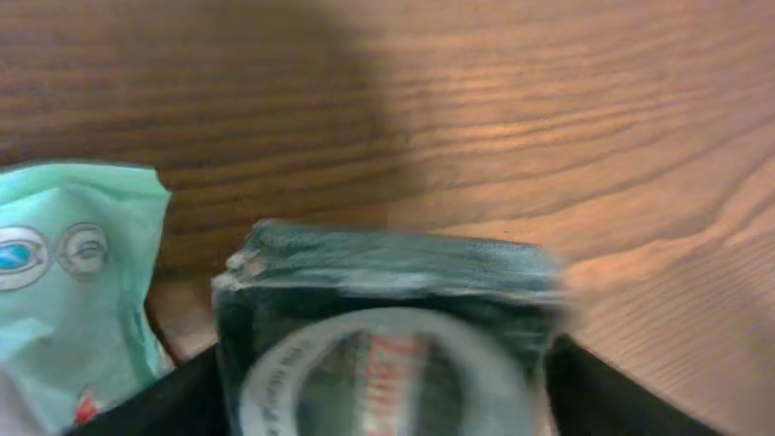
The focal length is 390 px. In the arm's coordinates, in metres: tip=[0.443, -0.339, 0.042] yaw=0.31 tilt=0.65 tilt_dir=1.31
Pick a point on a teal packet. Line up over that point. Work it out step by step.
Teal packet: pixel (81, 210)
Going straight down, the gripper lands at: (386, 357)
Offset right in the picture ~ -0.069 m
Offset up in the picture ~ 0.034 m
Picture right, in the arm's axes = (cos(yaw), sin(yaw)) = (cos(0.31), sin(0.31)) = (0.952, 0.305)
Picture up, in the arm's axes = (-sin(yaw), cos(yaw)) = (-0.305, 0.952)
Move = offset right * picture right + offset up * picture up = -0.069 * (0.952, 0.305) + 0.034 * (-0.305, 0.952) = (-0.076, 0.011) m
Goal = tip + move = (0.443, -0.339) + (-0.076, 0.011) = (0.367, -0.328) m
Length of the move = sqrt((-0.076)**2 + 0.011**2) = 0.077 m
Lined up before moving (within 0.02 m)? 0.077 >= 0.02, so no
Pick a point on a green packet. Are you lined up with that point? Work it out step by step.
Green packet: pixel (389, 327)
Going straight down, the gripper lands at: (386, 357)
Offset right in the picture ~ -0.008 m
Offset up in the picture ~ 0.011 m
Picture right, in the arm's axes = (cos(yaw), sin(yaw)) = (cos(0.31), sin(0.31)) = (0.952, 0.305)
Picture up, in the arm's axes = (-sin(yaw), cos(yaw)) = (-0.305, 0.952)
Move = offset right * picture right + offset up * picture up = -0.008 * (0.952, 0.305) + 0.011 * (-0.305, 0.952) = (-0.011, 0.008) m
Goal = tip + move = (0.443, -0.339) + (-0.011, 0.008) = (0.432, -0.331) m
Length of the move = sqrt((-0.011)**2 + 0.008**2) = 0.014 m
Lined up (within 0.02 m)? 0.014 < 0.02, so yes
